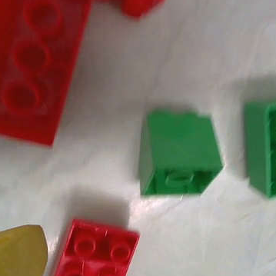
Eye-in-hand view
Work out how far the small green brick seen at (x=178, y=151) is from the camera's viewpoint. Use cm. 13.1
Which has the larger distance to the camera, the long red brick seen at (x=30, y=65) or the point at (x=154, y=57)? point at (x=154, y=57)
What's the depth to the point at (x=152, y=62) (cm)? 14.7
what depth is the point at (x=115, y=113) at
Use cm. 14.9
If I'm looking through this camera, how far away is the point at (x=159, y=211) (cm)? 16.5
